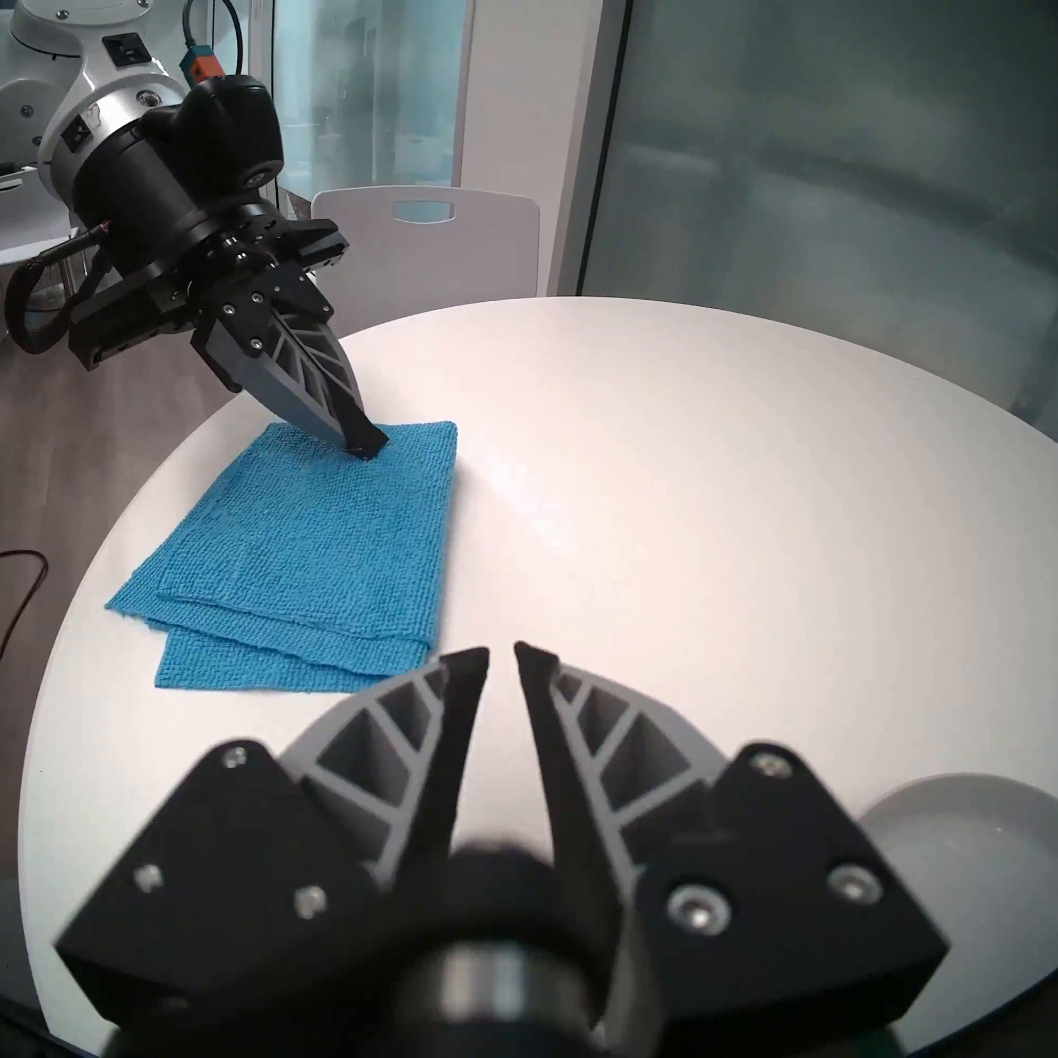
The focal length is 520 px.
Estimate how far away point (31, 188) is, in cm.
162.5
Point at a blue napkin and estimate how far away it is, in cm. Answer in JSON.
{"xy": [298, 578], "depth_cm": 20.8}
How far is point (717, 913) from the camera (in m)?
0.046
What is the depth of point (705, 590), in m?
0.240
